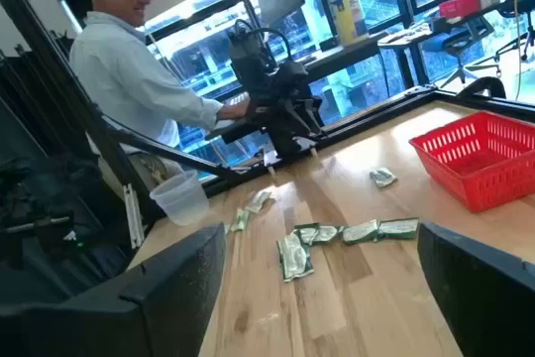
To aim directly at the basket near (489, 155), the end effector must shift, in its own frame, down.
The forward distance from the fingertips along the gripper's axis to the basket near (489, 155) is 0.328 m.
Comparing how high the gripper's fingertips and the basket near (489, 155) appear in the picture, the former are lower.
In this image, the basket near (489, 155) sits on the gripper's right.
